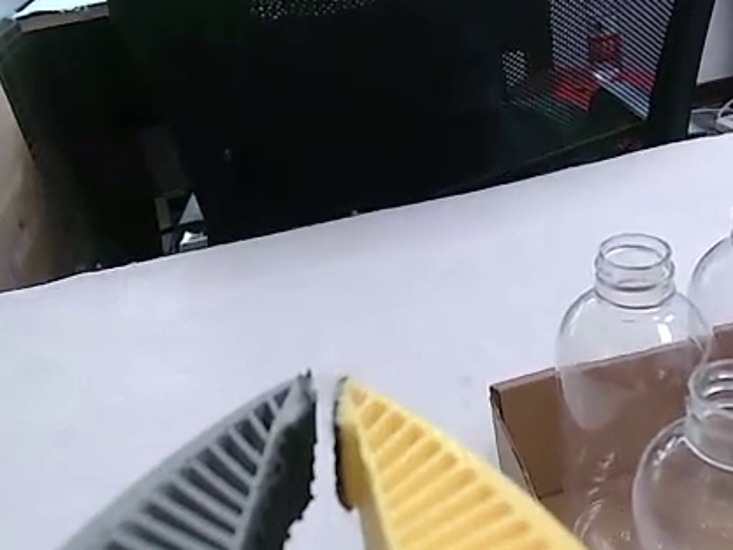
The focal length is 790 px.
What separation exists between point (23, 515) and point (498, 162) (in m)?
0.52

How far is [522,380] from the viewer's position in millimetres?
265

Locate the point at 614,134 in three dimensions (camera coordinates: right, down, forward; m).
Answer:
(0.228, -0.129, 0.721)

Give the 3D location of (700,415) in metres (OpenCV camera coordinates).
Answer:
(0.067, 0.028, 0.161)

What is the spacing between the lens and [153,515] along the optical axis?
0.309 ft

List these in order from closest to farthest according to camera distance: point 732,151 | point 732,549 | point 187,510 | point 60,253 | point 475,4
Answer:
1. point 187,510
2. point 732,549
3. point 732,151
4. point 475,4
5. point 60,253

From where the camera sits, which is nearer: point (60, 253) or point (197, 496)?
point (197, 496)

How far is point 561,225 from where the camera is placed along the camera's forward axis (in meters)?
0.43

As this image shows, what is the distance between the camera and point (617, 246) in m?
0.20

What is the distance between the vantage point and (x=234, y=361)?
0.39m

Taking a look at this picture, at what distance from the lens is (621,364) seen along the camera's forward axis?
212 mm

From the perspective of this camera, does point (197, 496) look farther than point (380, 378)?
No

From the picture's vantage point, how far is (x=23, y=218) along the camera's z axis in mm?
1302

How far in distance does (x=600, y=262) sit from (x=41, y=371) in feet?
1.05

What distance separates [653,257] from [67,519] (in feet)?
0.83

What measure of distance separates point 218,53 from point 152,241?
1249 millimetres

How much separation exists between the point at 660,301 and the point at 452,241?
24.0 centimetres

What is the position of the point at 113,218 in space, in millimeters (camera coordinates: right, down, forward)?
(-534, -119, 1682)

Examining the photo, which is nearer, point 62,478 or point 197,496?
point 197,496

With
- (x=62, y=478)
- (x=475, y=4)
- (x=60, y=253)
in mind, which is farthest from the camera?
(x=60, y=253)

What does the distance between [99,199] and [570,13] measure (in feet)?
4.03

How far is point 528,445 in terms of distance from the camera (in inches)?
10.66

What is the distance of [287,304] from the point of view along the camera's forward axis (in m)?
0.42
